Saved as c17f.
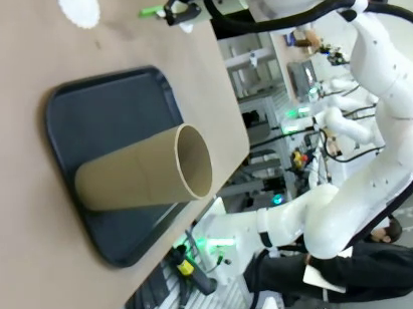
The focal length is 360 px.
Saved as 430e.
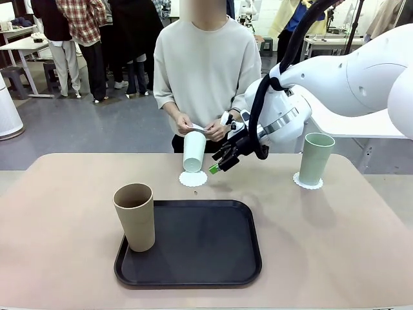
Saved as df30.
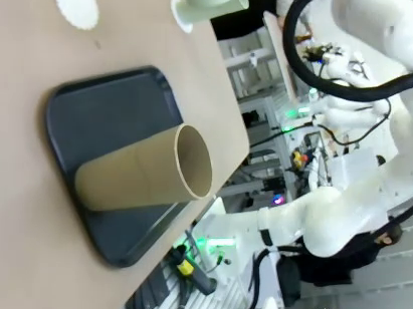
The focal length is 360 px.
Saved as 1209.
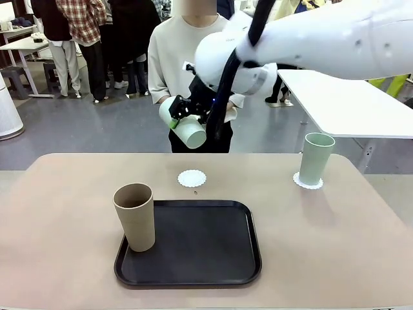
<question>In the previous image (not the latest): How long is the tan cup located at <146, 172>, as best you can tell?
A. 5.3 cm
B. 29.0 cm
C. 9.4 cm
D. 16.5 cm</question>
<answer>D. 16.5 cm</answer>
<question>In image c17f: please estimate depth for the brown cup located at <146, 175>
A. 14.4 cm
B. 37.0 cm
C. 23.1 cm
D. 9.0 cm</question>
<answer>B. 37.0 cm</answer>
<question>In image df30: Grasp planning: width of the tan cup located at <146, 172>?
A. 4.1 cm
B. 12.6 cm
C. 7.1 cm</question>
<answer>C. 7.1 cm</answer>
